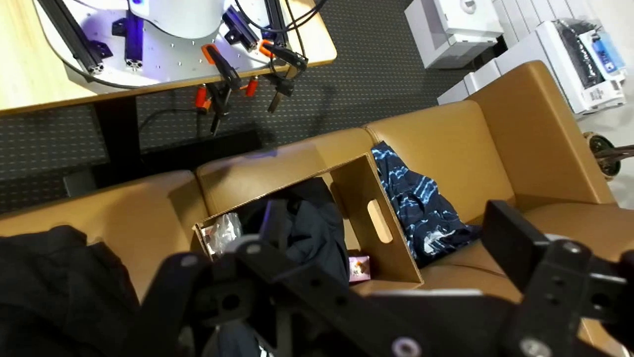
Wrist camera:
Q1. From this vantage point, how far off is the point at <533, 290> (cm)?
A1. 8.8

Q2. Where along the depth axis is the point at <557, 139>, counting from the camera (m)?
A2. 1.178

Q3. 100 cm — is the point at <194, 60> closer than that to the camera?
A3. yes

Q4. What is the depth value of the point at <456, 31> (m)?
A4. 1.863

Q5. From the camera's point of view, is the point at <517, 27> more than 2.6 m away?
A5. no

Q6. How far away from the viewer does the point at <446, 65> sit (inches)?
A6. 82.0

